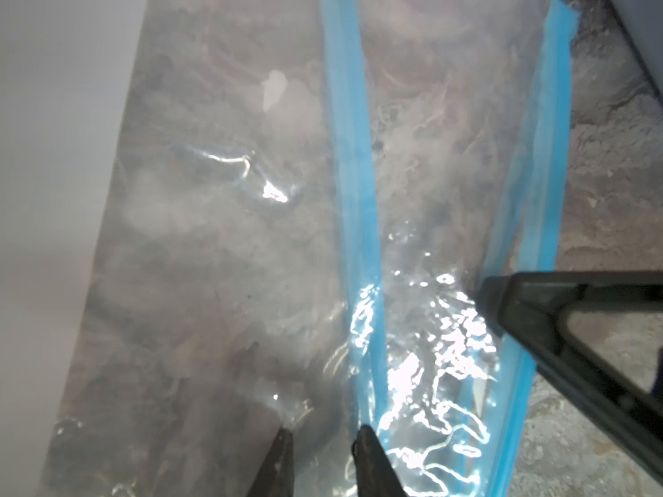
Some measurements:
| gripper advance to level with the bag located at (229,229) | 2.2 centimeters. |
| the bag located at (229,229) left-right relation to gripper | Left. |
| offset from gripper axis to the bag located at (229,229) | Left by 2.9 centimeters, up by 5.8 centimeters. |
